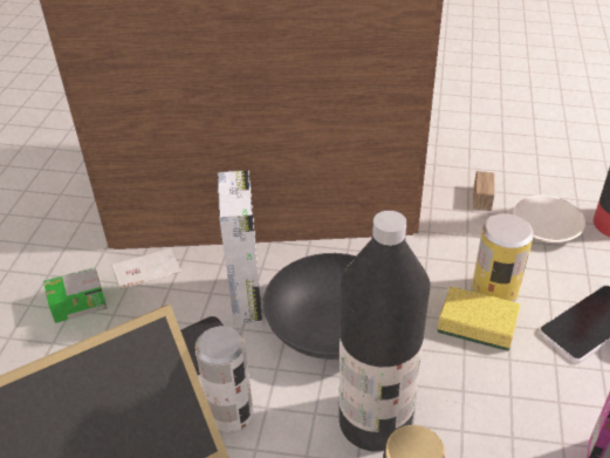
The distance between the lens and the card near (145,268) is 107.5 cm.
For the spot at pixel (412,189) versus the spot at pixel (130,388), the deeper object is the spot at pixel (412,189).
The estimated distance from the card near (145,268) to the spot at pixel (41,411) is 35.6 cm.
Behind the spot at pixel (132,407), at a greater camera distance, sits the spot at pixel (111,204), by 27.3 cm.
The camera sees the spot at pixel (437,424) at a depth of 86.1 cm.
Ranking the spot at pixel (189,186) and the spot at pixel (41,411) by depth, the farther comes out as the spot at pixel (189,186).
